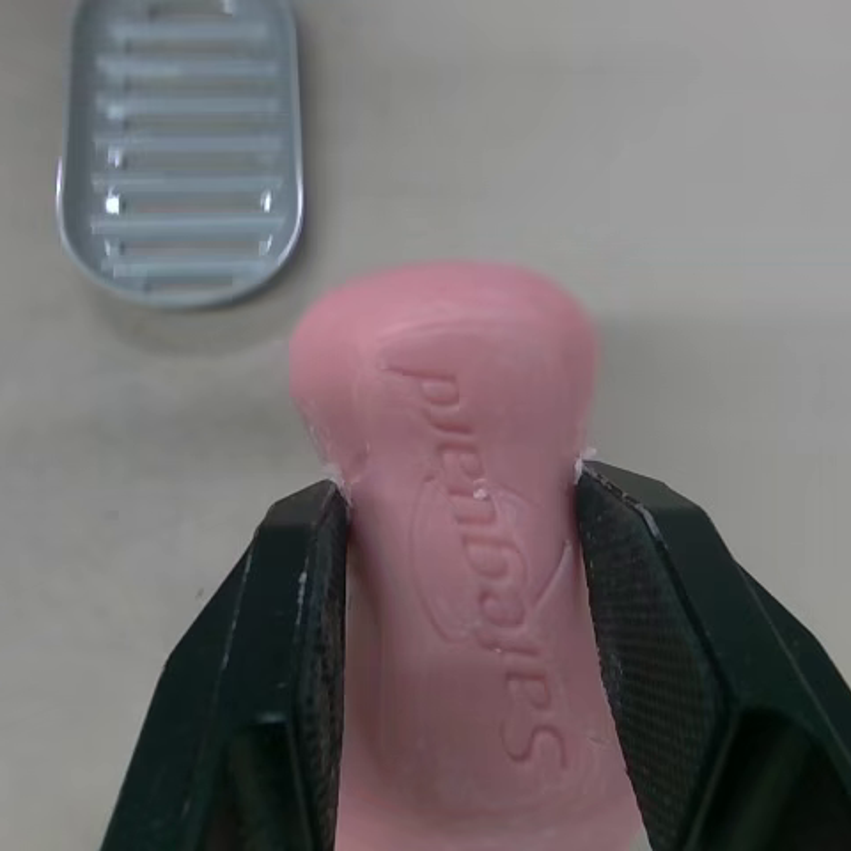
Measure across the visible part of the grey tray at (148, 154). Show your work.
Real span ≈ 5.7 cm
Edges: (64, 154), (300, 154)
Span in pixels = 300 - 64 = 236 px
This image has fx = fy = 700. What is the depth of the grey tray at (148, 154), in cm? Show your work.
Distance = focal length * real span / span in pixels = 700 * 5.7 / 236 = 16.9 cm
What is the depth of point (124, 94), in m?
0.173
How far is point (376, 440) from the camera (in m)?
0.090
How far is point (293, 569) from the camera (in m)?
0.071
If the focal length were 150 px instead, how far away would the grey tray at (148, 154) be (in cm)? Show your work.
Distance = focal length * real span / span in pixels = 150 * 5.7 / 236 = 3.6 cm
